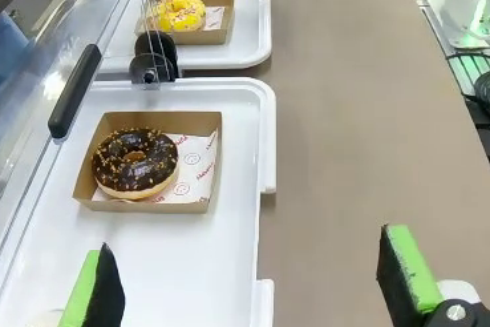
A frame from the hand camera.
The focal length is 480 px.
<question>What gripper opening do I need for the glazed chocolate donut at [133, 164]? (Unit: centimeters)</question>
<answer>Probably around 9.0 cm.</answer>
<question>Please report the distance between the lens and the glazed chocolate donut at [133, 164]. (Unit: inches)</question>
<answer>Approximately 19.6 in.</answer>
